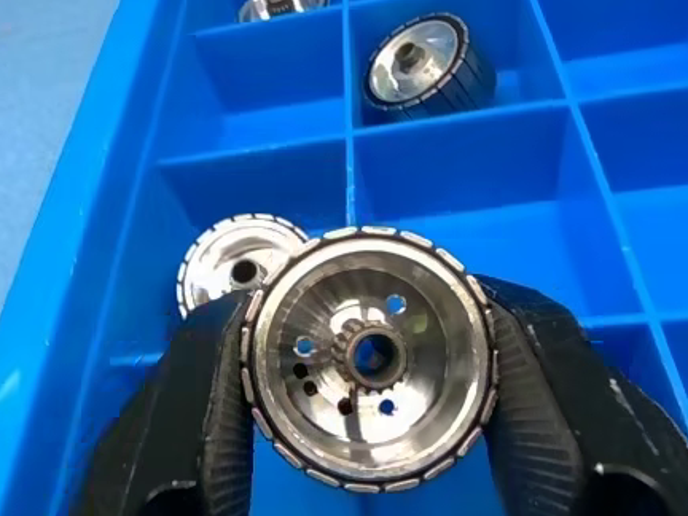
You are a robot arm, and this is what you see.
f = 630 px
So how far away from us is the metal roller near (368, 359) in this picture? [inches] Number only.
3.9

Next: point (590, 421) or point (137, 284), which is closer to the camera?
point (590, 421)

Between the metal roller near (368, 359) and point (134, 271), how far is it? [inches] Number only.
2.6

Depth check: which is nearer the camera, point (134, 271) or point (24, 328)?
point (24, 328)

